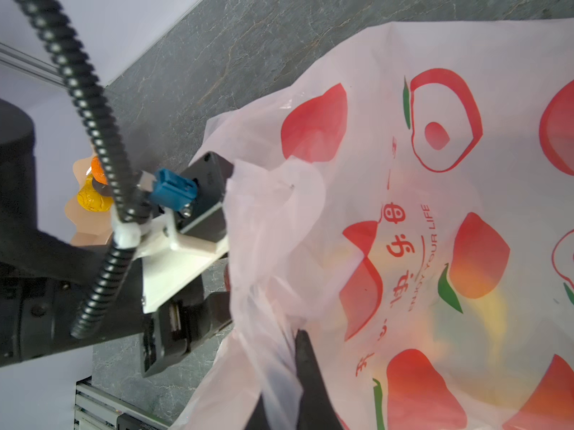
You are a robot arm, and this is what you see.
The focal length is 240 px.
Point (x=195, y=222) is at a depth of 0.112 meters.
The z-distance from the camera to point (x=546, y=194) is 0.181 meters.
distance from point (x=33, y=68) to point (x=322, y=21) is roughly 0.723 meters
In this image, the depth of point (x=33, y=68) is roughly 0.581 meters.
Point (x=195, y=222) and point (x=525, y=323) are 0.239 meters apart.
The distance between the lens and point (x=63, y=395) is 0.570 meters.
